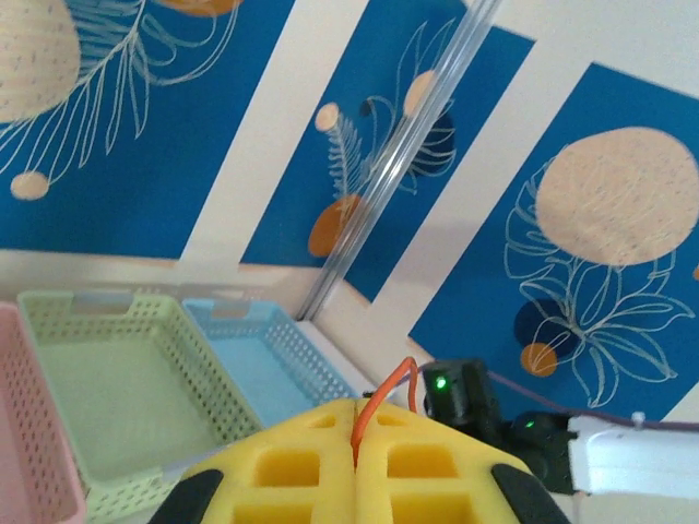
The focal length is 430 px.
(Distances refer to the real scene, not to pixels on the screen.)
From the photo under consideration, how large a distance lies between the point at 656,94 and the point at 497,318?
45.0 centimetres

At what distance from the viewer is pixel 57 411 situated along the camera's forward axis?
407 millimetres

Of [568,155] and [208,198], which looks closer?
[208,198]

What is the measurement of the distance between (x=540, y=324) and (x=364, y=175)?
45.0 cm

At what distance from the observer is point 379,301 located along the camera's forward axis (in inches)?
37.53

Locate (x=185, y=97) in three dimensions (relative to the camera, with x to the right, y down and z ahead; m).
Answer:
(-0.212, -0.210, 0.548)

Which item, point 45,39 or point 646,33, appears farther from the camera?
point 646,33

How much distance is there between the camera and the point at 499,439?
0.425 metres

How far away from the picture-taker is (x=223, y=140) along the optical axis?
24.51 inches

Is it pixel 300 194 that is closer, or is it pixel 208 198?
pixel 208 198

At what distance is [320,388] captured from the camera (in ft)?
2.428

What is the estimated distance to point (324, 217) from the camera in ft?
2.943

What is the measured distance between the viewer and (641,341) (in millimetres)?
675

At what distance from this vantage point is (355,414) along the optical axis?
0.272 feet

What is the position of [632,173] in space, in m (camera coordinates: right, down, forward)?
(0.462, -0.145, 0.695)

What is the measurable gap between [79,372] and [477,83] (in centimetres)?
84.1

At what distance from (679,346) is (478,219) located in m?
0.379
